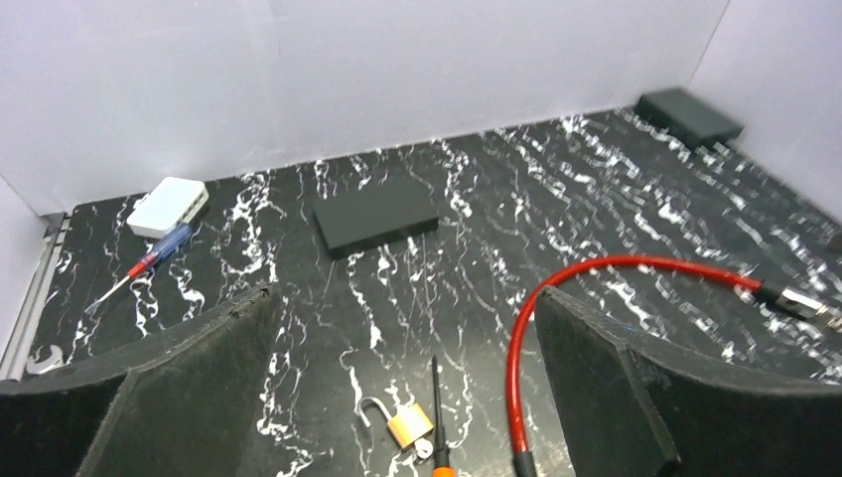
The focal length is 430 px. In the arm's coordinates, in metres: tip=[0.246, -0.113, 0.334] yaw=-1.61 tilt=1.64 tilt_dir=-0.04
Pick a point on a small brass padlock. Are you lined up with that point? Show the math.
Small brass padlock: pixel (409, 427)
Spot straight below the gripper: below the image
Offset right in the image ≈ 0.004 m
Offset up in the image ≈ 0.069 m
Image right, in the arm's axes = (cos(yaw), sin(yaw)) = (cos(-1.61), sin(-1.61)) = (-0.039, -0.999)
Image up, in the arm's axes = (-sin(yaw), cos(yaw)) = (0.999, -0.039)
Move = offset right × image right + offset up × image up = 0.004 × (-0.039, -0.999) + 0.069 × (0.999, -0.039) = (0.069, -0.007) m
Target = tip + move = (0.246, -0.113) + (0.069, -0.007) = (0.315, -0.120) m
Distance to move = √(0.069² + (-0.007)²) = 0.069 m
Lined up (within 0.02 m)? 0.069 ≥ 0.02, so no
